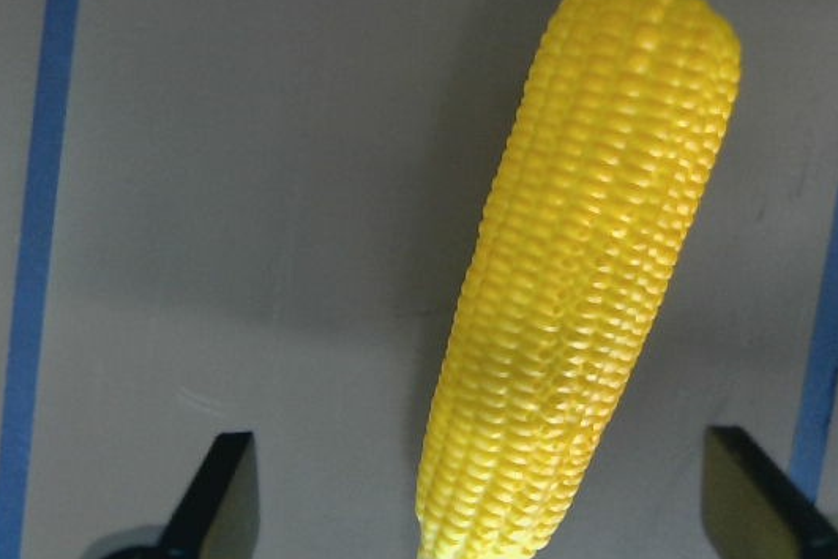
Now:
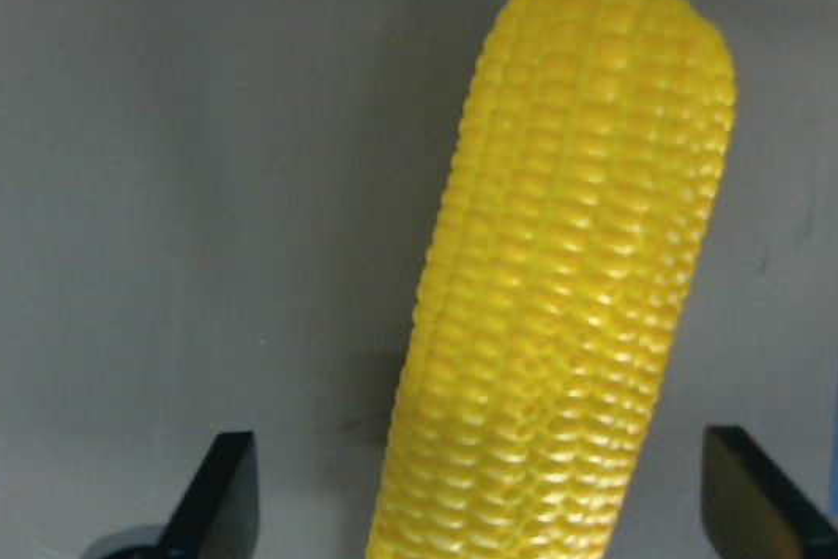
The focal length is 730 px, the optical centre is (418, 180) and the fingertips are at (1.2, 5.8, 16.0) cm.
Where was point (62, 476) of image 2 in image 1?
[202, 335]
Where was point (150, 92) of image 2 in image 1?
[284, 48]
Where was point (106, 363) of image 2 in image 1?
[239, 254]
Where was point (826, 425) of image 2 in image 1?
[802, 346]
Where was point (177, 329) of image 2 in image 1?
[294, 232]
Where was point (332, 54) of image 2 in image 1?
[427, 25]
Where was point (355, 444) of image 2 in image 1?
[425, 327]
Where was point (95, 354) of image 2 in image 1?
[231, 247]
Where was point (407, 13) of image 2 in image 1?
out of view
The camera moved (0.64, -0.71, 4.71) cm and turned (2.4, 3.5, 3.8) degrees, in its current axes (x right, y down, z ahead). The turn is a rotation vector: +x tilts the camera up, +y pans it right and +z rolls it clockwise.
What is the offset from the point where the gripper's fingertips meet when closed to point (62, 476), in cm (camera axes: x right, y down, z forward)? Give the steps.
Same point in image 1: (202, 335)
Lens distortion: small
Corrected for the turn = (202, 335) rotated by (-2.4, -3.5, -3.8) degrees = (162, 387)
Shift in x = 162 - 62 = 100 px
Pixels from centre = 162 - 418 = -256 px
Depth = (focal length * move right - pixels from centre * move ahead) / shift = (730 * 0.64 - (-256) * 4.71) / 100 = (467.2 - (-1205.76)) / 100 = 1672.96 / 100 = 16.7 cm
Right of the camera = (x - centre x) * depth / focal length = (62 - 418) * 16.7 / 730 = -8.1 cm
Down from the camera = (y - centre y) * depth / focal length = (476 - 180) * 16.7 / 730 = 6.8 cm
Offset = (right, down, depth) - fingertips = (-8.1, 6.8, 16.7) - (1.2, 5.8, 16.0) = (-9.3, 1.0, 0.7) cm
Is that point where the fingertips would close? no
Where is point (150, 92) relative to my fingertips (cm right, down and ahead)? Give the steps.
Same point in image 1: (284, 48)
Lens distortion: small
Corrected for the turn = (284, 48) rotated by (-2.4, -3.5, -3.8) degrees = (231, 88)
Shift in x = 231 - 150 = 81 px
Pixels from centre = 231 - 418 = -187 px
Depth = (focal length * move right - pixels from centre * move ahead) / shift = (730 * 0.64 - (-187) * 4.71) / 81 = (467.2 - (-880.77)) / 81 = 1347.97 / 81 = 16.6 cm
Right of the camera = (x - centre x) * depth / focal length = (150 - 418) * 16.6 / 730 = -6.1 cm
Down from the camera = (y - centre y) * depth / focal length = (92 - 180) * 16.6 / 730 = -2.0 cm
Offset = (right, down, depth) - fingertips = (-6.1, -2.0, 16.6) - (1.2, 5.8, 16.0) = (-7.3, -7.8, 0.6) cm
Is that point where the fingertips would close? no
